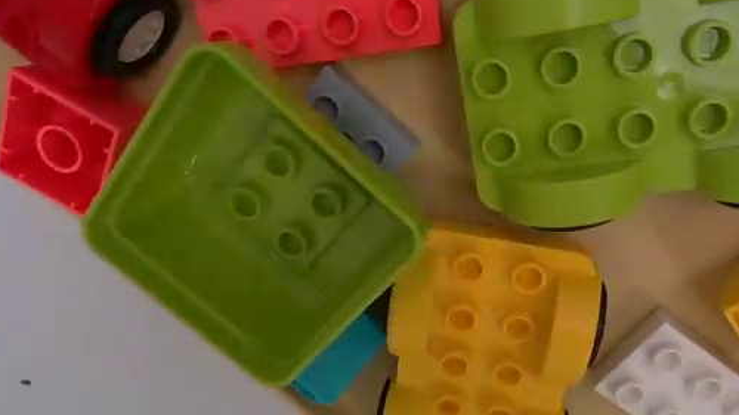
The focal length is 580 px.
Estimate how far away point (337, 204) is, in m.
0.148
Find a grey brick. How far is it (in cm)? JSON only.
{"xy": [362, 115], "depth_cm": 16.1}
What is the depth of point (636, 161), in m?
0.139
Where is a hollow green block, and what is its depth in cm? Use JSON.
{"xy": [243, 211], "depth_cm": 15.5}
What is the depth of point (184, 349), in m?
0.219
